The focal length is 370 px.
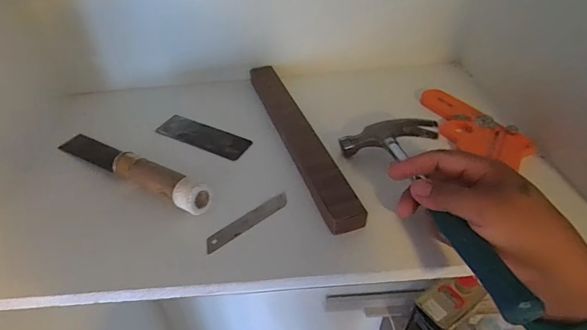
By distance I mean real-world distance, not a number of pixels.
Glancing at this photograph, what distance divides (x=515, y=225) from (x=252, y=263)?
0.29 m

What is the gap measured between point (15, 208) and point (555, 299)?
1.786ft

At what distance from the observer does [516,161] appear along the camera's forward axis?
1.353ft

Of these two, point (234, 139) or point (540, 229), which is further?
point (234, 139)

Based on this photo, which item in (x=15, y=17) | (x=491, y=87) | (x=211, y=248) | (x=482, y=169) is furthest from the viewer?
(x=491, y=87)

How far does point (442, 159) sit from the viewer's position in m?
0.34

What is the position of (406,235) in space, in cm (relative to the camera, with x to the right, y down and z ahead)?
(10.5, 6.6, 36.3)

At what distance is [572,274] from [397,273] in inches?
4.79

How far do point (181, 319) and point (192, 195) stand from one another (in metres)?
1.05

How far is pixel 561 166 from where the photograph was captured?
0.41m

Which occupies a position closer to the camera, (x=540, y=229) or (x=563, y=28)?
(x=540, y=229)

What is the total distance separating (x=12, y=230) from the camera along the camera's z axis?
41.4 cm

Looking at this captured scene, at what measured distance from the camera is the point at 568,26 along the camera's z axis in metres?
0.38

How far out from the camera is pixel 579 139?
0.38 meters

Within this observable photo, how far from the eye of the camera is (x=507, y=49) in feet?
1.58

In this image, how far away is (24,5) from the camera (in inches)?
16.94

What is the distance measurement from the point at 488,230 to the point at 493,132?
19.4 centimetres

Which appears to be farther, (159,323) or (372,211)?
(159,323)

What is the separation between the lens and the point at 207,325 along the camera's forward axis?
1.25 metres

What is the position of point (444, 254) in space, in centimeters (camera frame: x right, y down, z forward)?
(13.3, 8.0, 34.7)

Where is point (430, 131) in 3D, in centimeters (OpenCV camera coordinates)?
(14.6, -3.6, 41.7)

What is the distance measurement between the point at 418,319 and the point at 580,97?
2.358 ft

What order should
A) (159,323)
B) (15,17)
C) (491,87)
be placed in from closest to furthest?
(15,17)
(491,87)
(159,323)
